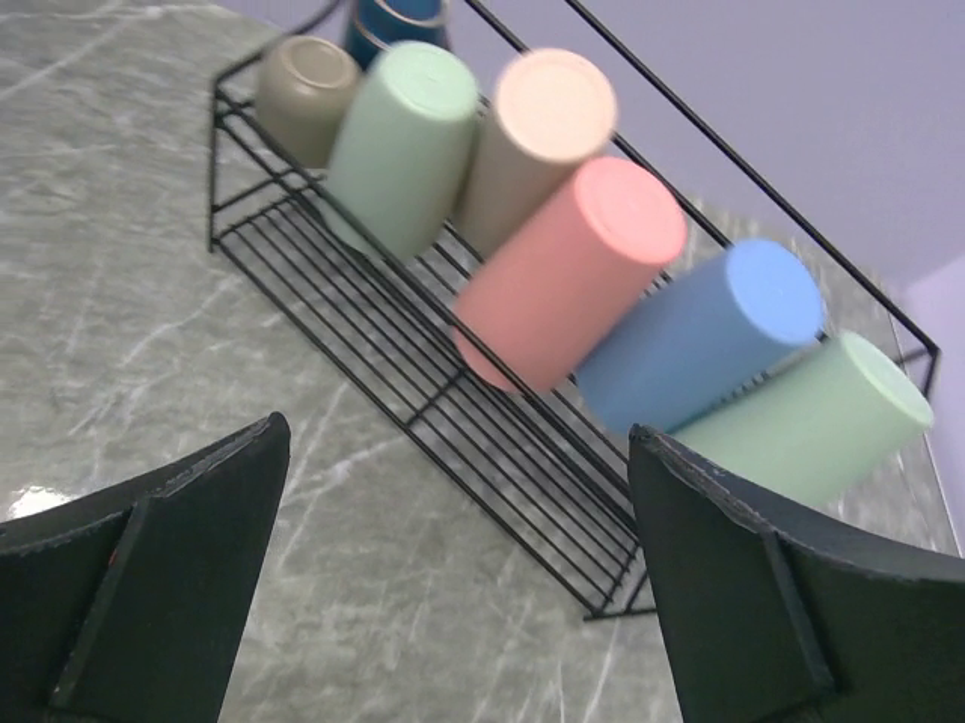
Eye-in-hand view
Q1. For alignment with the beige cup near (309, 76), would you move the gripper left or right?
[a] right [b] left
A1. b

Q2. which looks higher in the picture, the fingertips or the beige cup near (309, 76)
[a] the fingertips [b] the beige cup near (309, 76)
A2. b

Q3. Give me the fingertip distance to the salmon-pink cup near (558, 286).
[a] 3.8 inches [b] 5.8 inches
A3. b

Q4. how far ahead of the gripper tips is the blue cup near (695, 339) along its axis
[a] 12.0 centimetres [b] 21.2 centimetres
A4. a

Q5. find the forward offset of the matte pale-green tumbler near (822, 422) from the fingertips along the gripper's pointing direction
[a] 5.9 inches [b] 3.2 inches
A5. b

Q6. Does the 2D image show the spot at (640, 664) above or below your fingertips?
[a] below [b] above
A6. a

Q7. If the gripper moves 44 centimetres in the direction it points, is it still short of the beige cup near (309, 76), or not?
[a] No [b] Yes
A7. a

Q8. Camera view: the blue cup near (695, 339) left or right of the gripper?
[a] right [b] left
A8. a

